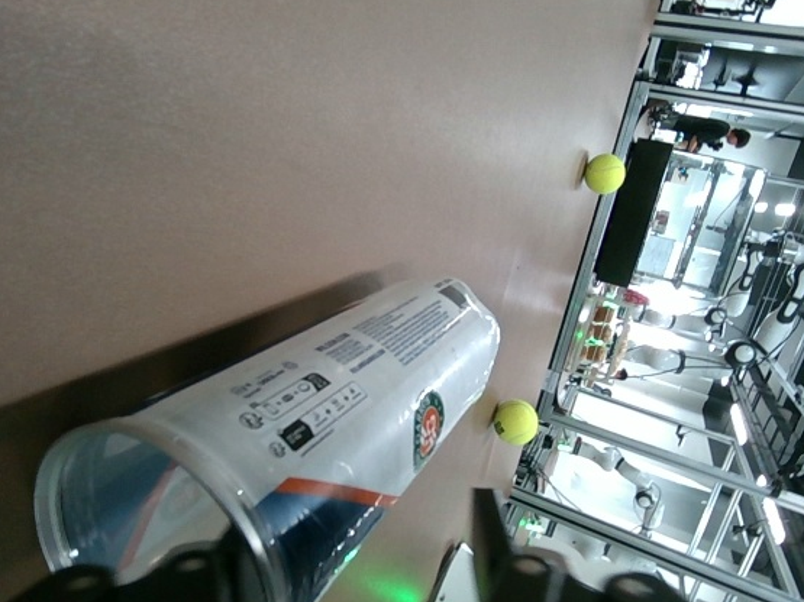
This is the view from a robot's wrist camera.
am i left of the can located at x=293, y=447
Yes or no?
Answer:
No.
